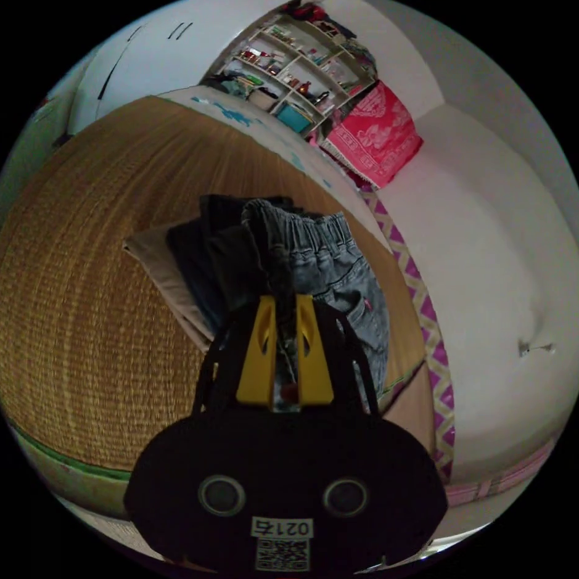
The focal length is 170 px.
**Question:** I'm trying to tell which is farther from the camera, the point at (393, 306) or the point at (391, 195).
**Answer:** The point at (391, 195).

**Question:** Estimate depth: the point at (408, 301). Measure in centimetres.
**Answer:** ~127.6 centimeters.

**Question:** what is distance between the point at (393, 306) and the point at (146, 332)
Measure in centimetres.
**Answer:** ~101.7 centimeters.

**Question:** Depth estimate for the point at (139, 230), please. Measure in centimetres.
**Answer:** ~19.7 centimeters.

